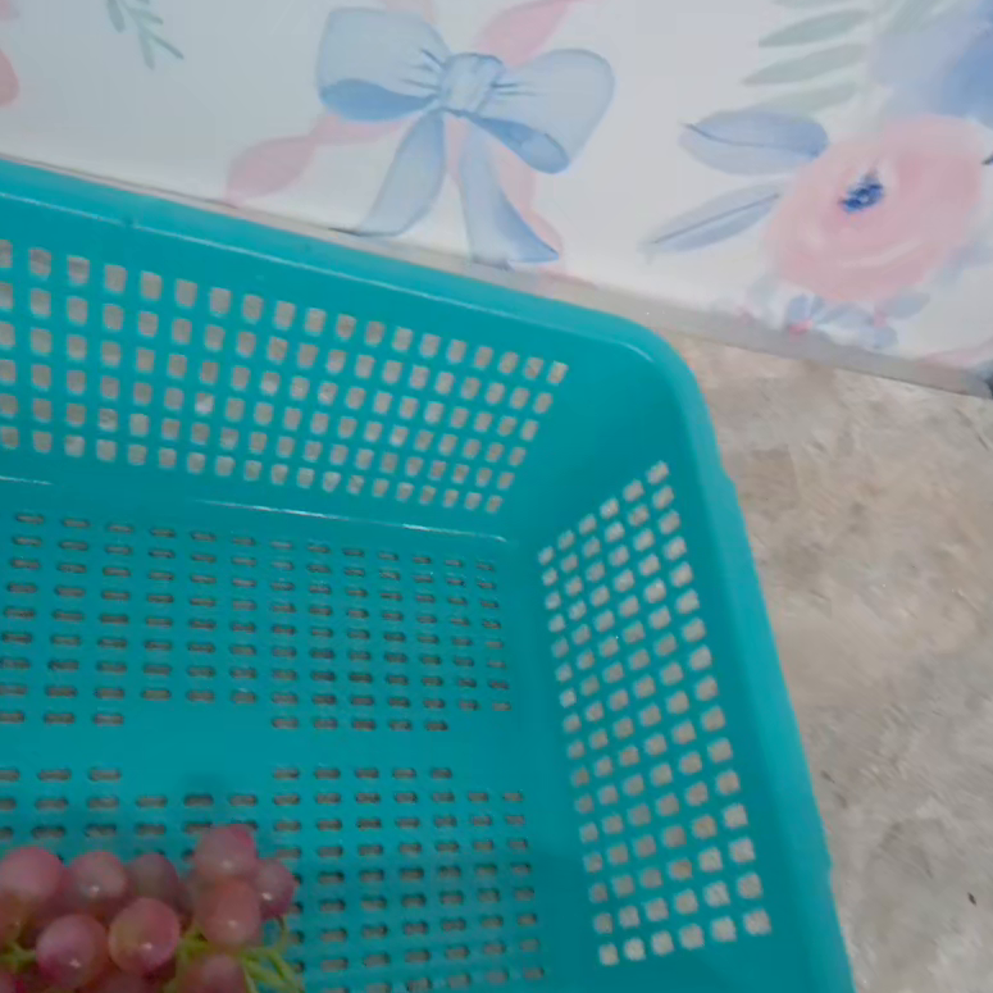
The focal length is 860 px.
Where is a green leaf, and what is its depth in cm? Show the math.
Position in the image: (815, 30)
Edges: (758, 43), (866, 16)
Apparent span = sqrt((866 - 758)**2 + (43 - 16)**2) = 111 px
Actual span ~ 5.3 cm
Distance = focal length * actual span / apparent span = 860 * 5.3 / 111 = 41.1 cm
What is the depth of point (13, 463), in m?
0.310
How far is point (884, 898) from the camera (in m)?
0.406
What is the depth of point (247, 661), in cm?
32.3
